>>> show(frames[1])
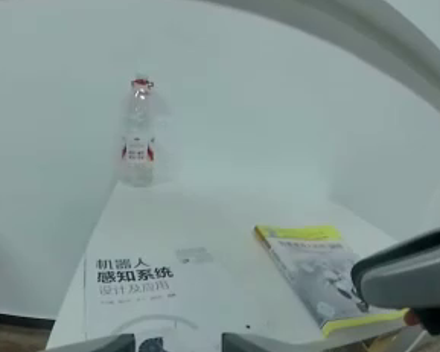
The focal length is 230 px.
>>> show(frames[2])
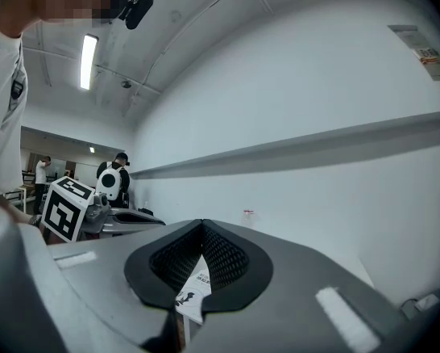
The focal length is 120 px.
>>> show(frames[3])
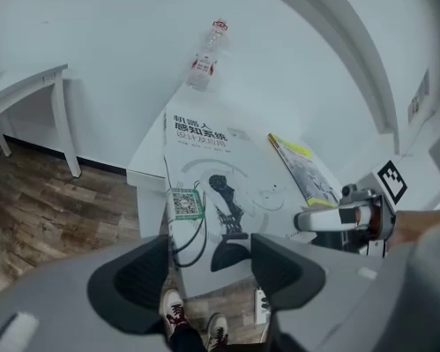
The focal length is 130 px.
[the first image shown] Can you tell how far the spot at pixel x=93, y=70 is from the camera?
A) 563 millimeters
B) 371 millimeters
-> A
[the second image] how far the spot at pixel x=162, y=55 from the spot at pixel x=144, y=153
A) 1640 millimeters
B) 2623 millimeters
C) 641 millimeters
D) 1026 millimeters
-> A
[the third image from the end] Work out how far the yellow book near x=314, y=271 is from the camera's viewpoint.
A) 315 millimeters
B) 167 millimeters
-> A
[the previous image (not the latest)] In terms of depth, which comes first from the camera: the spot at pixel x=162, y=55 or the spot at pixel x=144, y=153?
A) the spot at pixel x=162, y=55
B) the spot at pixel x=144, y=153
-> A
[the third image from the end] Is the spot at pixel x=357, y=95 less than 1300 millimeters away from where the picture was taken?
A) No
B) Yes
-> B
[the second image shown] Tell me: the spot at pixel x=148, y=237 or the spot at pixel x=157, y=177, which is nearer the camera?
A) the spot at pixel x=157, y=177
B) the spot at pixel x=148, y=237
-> B
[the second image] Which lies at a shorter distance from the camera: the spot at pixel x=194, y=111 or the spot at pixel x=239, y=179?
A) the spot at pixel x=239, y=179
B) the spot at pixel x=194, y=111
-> A
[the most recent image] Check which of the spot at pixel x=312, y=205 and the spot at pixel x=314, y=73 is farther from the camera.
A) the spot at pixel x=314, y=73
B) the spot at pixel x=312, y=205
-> A
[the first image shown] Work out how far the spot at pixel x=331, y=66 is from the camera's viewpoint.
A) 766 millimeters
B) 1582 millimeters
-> A
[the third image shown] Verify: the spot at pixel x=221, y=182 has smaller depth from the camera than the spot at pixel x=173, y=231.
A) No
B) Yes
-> A
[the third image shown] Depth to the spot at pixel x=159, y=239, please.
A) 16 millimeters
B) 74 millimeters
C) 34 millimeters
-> B
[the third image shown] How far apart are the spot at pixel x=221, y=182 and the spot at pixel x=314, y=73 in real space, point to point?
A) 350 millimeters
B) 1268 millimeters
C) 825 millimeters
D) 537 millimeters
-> C
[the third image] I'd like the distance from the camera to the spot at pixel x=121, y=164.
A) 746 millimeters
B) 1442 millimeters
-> A
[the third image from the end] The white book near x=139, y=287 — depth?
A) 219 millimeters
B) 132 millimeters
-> A
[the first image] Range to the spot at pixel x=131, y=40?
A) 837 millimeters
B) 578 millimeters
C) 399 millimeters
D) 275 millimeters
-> B
